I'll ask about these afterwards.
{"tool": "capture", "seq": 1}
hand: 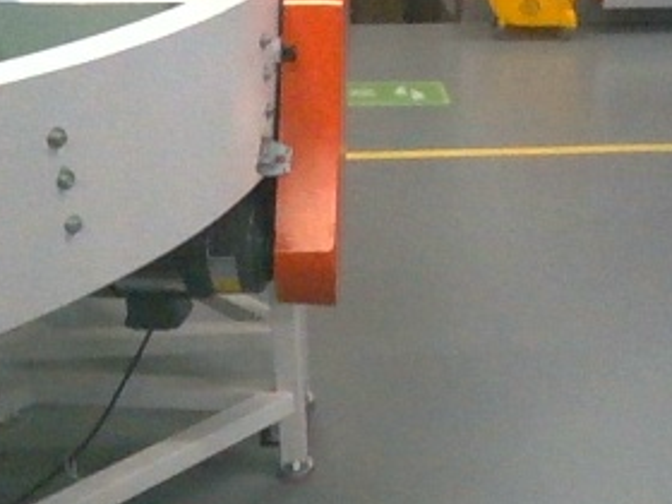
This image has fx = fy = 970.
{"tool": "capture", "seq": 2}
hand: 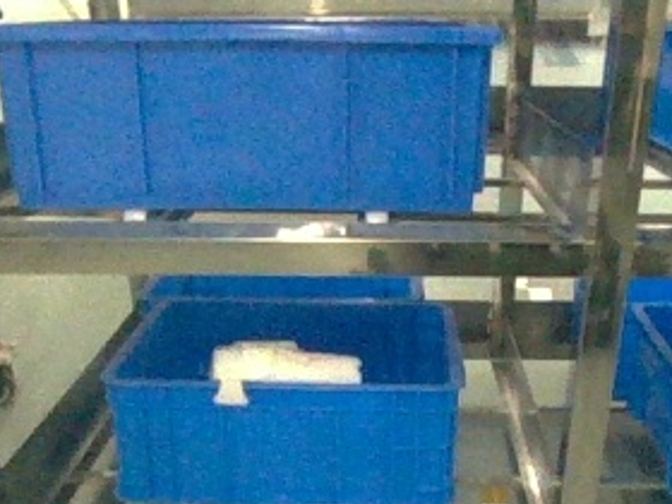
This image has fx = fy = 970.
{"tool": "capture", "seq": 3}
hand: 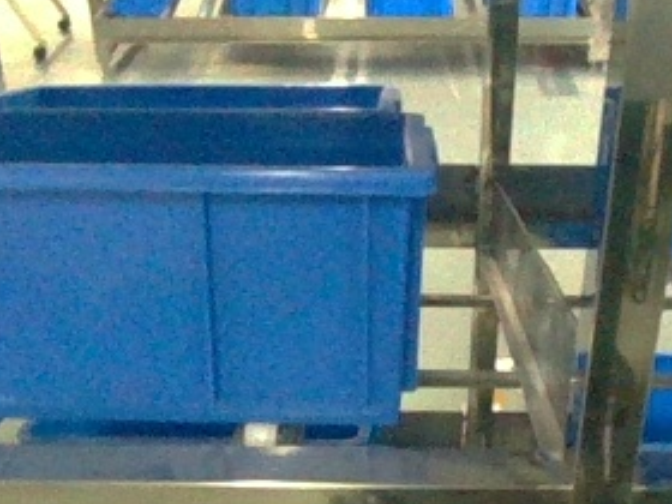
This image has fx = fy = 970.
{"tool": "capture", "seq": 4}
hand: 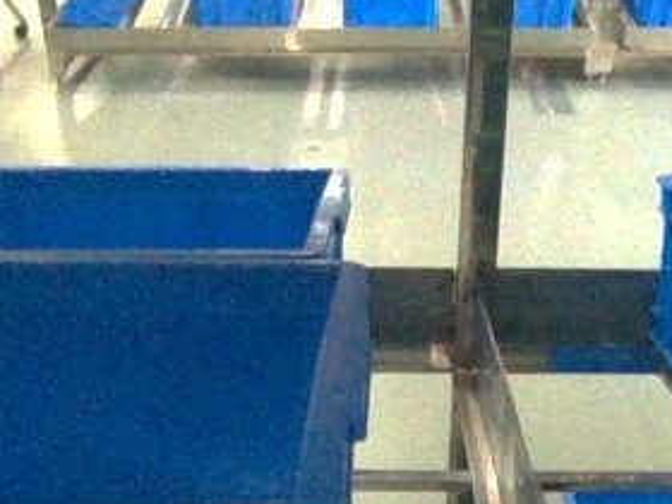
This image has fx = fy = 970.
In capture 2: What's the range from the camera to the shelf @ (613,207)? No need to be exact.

It's roughly 3 feet from the lens.

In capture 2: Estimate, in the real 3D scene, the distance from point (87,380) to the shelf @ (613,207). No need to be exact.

Somewhere around 3 feet.

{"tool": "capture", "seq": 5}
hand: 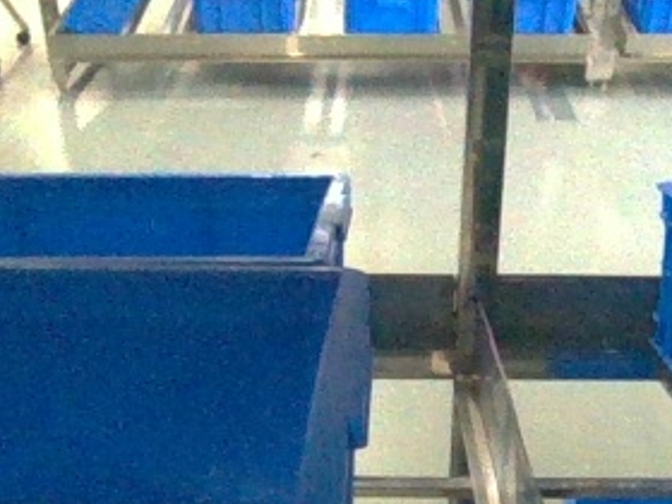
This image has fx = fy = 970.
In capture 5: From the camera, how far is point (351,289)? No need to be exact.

Its depth is about 2 feet.

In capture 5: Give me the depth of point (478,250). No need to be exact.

3 feet, roughly.

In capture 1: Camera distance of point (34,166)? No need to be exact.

It's about 3 feet away.

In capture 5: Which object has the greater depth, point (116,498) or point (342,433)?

It would be point (116,498).

